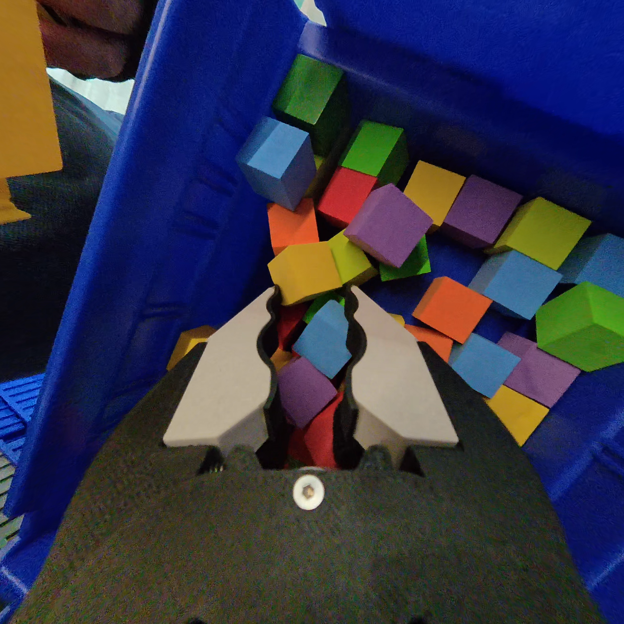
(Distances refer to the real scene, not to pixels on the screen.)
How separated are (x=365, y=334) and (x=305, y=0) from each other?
17.2 cm

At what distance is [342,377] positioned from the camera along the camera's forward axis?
15.2cm

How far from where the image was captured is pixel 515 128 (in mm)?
102

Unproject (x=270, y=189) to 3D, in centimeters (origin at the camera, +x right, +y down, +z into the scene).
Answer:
(-2.0, -6.0, 12.7)

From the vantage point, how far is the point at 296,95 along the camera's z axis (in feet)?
0.39

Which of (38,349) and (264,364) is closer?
(264,364)

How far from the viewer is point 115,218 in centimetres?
9.2

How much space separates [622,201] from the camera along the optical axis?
0.10 m

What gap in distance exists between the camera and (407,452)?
6.3cm

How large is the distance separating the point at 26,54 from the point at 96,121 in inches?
7.32

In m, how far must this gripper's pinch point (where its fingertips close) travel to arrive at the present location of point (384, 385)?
0.09

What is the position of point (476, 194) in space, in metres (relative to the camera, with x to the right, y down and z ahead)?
(0.080, -0.057, 0.127)

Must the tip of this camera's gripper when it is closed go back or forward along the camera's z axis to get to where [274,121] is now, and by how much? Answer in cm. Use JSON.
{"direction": "back", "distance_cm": 3.5}

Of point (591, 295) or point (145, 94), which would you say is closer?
point (145, 94)

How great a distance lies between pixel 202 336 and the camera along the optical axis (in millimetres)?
146

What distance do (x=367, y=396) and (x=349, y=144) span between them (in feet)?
0.40

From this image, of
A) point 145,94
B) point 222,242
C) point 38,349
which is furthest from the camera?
point 38,349

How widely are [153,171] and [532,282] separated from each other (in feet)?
0.56

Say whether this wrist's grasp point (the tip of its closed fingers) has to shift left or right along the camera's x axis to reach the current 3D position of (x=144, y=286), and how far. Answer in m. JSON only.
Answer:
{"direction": "left", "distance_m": 0.074}

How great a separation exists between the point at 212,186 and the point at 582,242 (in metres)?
0.18

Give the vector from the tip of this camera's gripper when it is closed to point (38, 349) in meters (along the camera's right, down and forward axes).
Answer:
(-0.238, 0.048, 0.075)

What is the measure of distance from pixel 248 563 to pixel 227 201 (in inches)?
5.30

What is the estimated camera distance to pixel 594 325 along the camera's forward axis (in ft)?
0.35

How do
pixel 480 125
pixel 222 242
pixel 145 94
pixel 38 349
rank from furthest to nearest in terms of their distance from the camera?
pixel 38 349, pixel 222 242, pixel 480 125, pixel 145 94

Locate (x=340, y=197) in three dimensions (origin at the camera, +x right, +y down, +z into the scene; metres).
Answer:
(0.014, -0.058, 0.133)

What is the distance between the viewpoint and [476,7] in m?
0.08

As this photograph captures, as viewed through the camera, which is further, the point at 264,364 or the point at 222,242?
the point at 222,242
